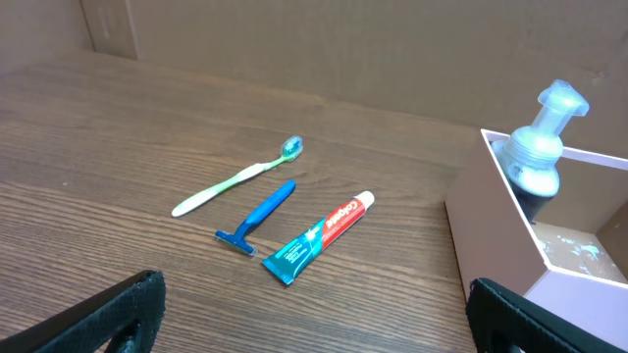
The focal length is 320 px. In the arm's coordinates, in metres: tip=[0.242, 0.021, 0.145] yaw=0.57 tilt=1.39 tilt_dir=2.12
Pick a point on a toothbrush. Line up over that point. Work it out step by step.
Toothbrush: pixel (292, 145)
Going straight down, the gripper lands: below the image
Gap right in the image ≈ -0.010 m
Gap up in the image ≈ 0.302 m
Image right, in the arm's axes = (cos(yaw), sin(yaw)) = (cos(0.57), sin(0.57)) = (0.842, 0.540)
Image up, in the arm's axes = (-sin(yaw), cos(yaw)) = (-0.540, 0.842)
Move = gap right · image right + gap up · image up = -0.010 · (0.842, 0.540) + 0.302 · (-0.540, 0.842) = (-0.172, 0.249) m
Target = tip + move = (0.242, 0.021) + (-0.172, 0.249) = (0.070, 0.270) m
Distance to move = √((-0.172)² + 0.249²) = 0.303 m
Lined up to begin with (within 0.02 m)? 0.303 ≥ 0.02, so no
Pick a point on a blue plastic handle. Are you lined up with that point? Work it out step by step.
Blue plastic handle: pixel (273, 201)
Going straight down, the gripper lands: below the image
Gap right in the image ≈ -0.024 m
Gap up in the image ≈ 0.197 m
Image right, in the arm's axes = (cos(yaw), sin(yaw)) = (cos(0.57), sin(0.57)) = (0.842, 0.540)
Image up, in the arm's axes = (-sin(yaw), cos(yaw)) = (-0.540, 0.842)
Move = gap right · image right + gap up · image up = -0.024 · (0.842, 0.540) + 0.197 · (-0.540, 0.842) = (-0.127, 0.153) m
Target = tip + move = (0.242, 0.021) + (-0.127, 0.153) = (0.115, 0.174) m
Distance to move = √((-0.127)² + 0.153²) = 0.199 m
Lined up (within 0.02 m)? 0.199 ≥ 0.02, so no
